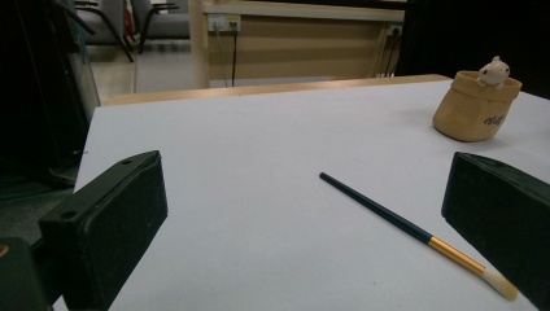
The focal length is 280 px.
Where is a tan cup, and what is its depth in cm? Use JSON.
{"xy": [474, 108], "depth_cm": 34.8}
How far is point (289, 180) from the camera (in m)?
0.27
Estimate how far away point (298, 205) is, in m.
0.24
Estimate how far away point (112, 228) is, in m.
0.06
